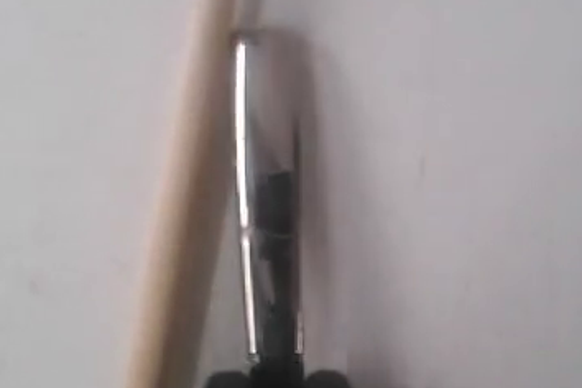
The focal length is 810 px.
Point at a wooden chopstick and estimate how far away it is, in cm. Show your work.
Location: (178, 230)
Endpoints: (157, 219), (222, 231)
Span in the image = sqrt((222 - 157)^2 + (231 - 219)^2) = 66 px
True span ≈ 1.1 cm
Distance = focal length * true span / span in the image = 810 * 1.1 / 66 = 13.5 cm
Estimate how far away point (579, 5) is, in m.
0.12
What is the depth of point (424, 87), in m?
0.13
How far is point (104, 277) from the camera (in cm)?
13.4
